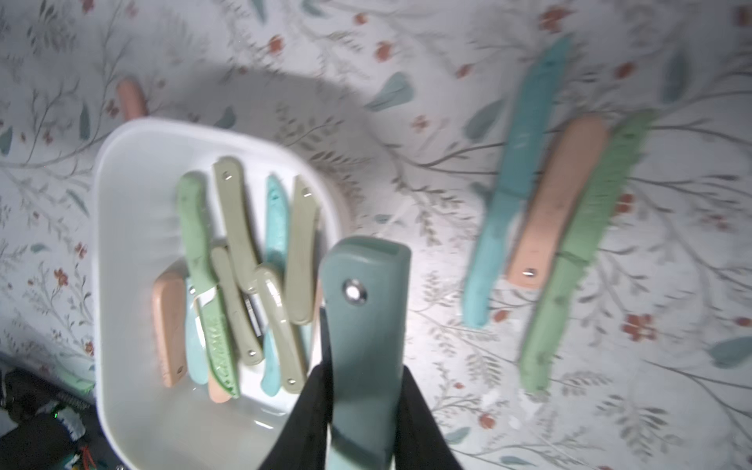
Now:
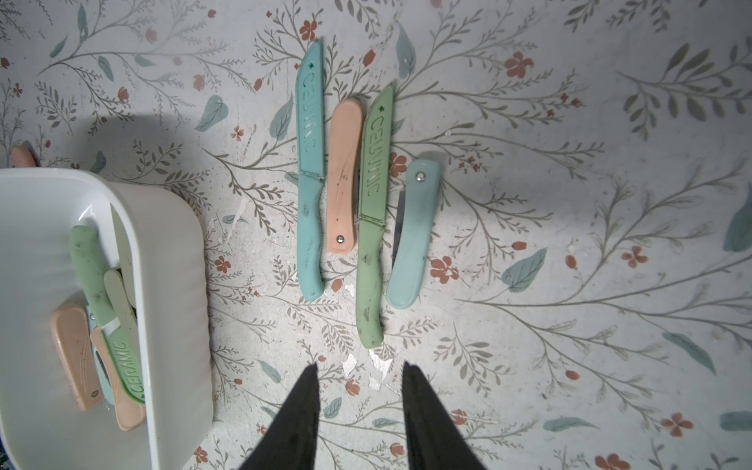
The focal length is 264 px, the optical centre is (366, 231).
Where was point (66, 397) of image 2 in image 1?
[159, 371]
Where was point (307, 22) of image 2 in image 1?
[552, 9]
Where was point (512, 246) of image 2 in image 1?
[735, 320]
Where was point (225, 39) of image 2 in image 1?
[433, 3]
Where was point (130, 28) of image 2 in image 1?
out of view
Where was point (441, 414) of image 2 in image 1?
on the gripper
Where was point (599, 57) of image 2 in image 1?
out of view
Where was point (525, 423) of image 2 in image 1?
out of view
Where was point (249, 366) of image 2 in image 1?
hidden
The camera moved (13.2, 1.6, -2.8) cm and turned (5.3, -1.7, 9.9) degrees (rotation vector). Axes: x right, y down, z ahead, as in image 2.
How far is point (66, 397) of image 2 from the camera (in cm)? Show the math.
Same point in image 1: (159, 371)
Lens distortion: small, but non-square pixels can throw off triangulation
Depth by eye ≈ 24.5 cm
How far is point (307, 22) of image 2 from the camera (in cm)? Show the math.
Same point in image 1: (552, 9)
Lens distortion: small, but non-square pixels can throw off triangulation
Depth by eye ≈ 18.7 cm
